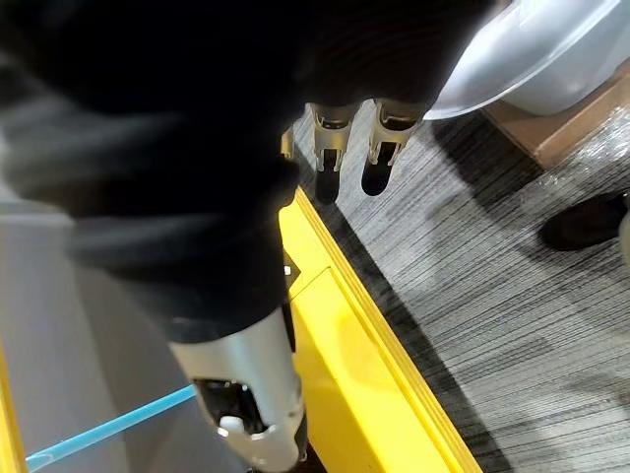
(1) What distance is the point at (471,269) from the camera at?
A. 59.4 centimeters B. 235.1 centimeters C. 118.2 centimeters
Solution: A
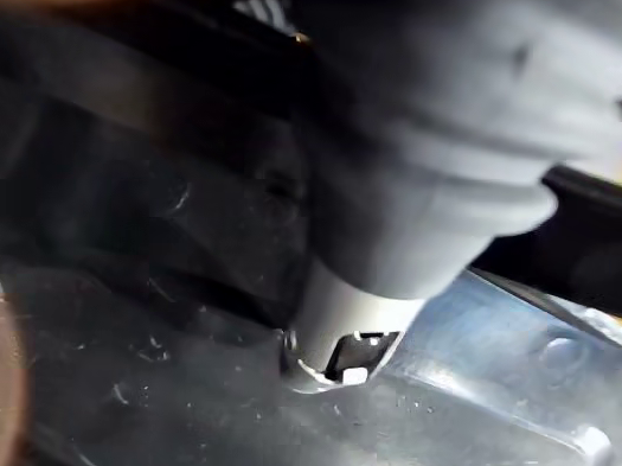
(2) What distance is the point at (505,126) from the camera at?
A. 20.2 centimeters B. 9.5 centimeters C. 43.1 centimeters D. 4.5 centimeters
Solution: B
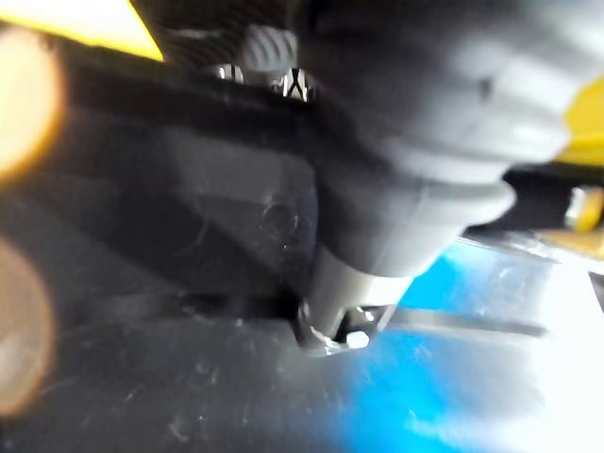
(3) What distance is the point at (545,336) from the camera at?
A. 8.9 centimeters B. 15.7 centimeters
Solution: B
